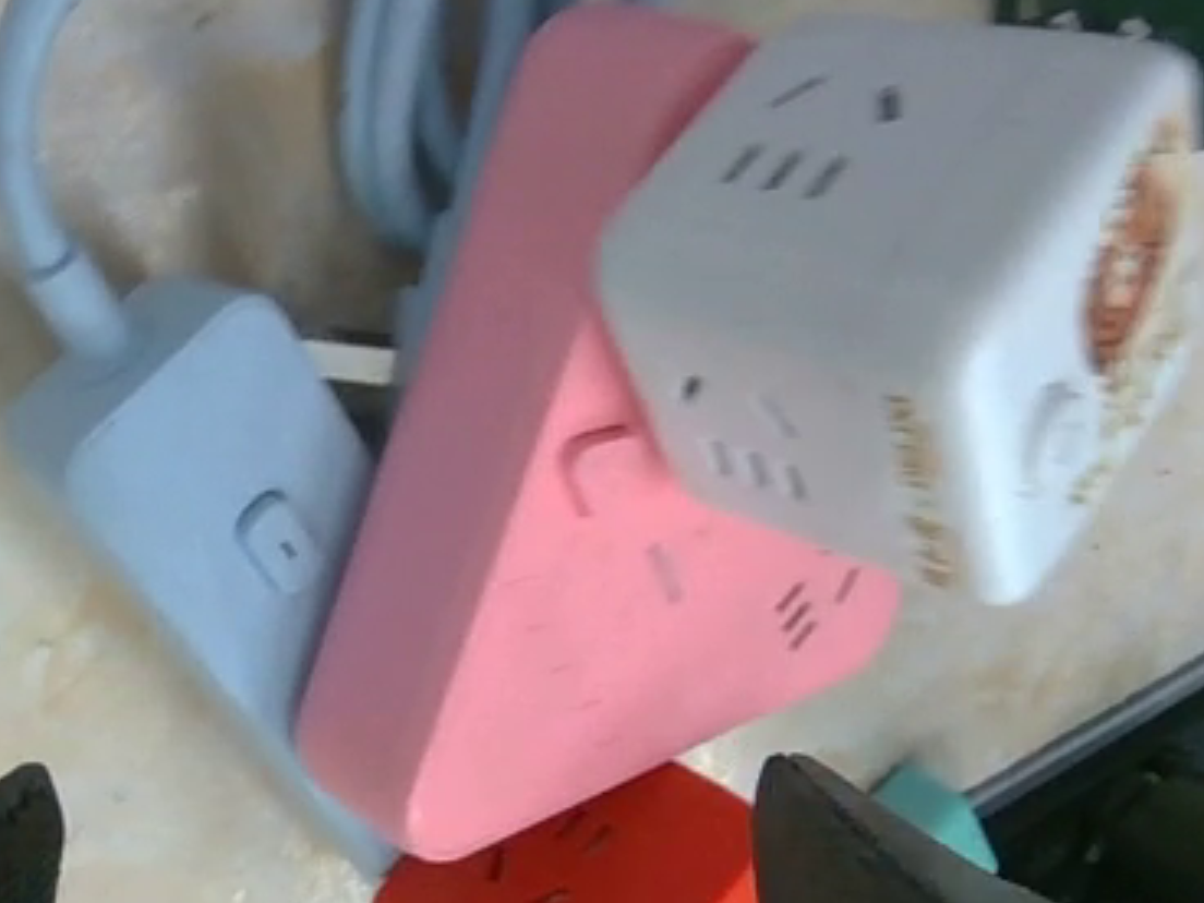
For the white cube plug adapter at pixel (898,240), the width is 7.7 centimetres.
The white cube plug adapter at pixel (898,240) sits 16.7 centimetres from the camera.
